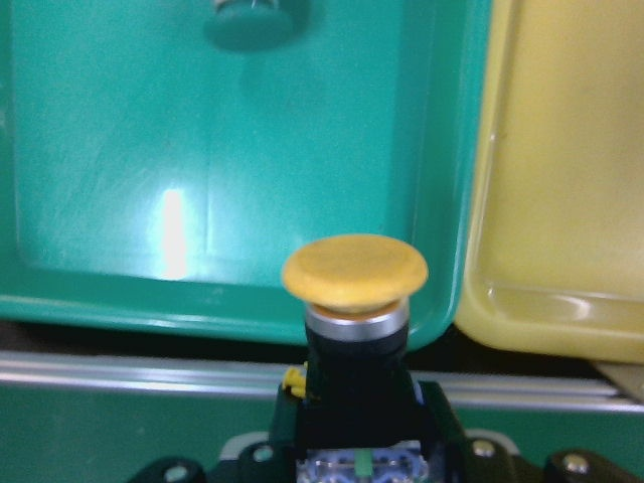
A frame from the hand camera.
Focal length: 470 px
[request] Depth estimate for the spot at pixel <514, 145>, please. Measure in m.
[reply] 0.264 metres
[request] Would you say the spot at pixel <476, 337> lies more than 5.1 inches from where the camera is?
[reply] yes
